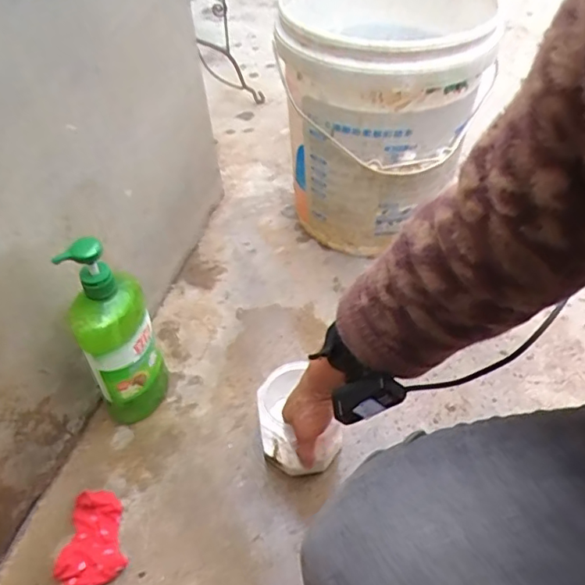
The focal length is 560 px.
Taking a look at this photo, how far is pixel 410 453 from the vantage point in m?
0.305

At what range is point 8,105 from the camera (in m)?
0.567

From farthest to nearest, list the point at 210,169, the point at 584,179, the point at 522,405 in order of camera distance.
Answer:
the point at 210,169, the point at 522,405, the point at 584,179

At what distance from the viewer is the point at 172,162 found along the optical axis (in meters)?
0.871

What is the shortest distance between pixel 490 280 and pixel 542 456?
0.110 meters

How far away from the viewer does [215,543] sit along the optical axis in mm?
625

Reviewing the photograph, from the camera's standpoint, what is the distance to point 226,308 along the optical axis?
86.0 centimetres

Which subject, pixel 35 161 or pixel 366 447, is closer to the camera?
pixel 35 161

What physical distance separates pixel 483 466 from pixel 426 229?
17.4 centimetres

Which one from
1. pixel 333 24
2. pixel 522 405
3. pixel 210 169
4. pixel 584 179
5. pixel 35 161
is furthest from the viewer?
pixel 210 169

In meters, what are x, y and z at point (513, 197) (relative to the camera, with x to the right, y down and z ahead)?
(0.118, -0.051, 0.300)

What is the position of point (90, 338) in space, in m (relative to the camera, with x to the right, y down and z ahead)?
(-0.221, 0.050, 0.612)

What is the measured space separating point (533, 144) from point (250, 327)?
0.604m

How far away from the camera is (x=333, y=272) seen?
898 millimetres

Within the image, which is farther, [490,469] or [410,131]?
[410,131]

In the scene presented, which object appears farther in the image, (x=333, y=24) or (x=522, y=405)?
(x=333, y=24)

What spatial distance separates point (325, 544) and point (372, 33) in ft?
2.780

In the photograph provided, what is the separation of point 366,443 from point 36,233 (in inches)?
18.04

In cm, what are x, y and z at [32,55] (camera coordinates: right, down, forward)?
(-22.8, -20.8, 49.1)

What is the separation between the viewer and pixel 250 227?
0.977 metres

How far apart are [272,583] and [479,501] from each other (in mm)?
402

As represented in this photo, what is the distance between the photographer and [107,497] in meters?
0.644

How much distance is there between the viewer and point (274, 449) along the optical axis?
2.122 ft
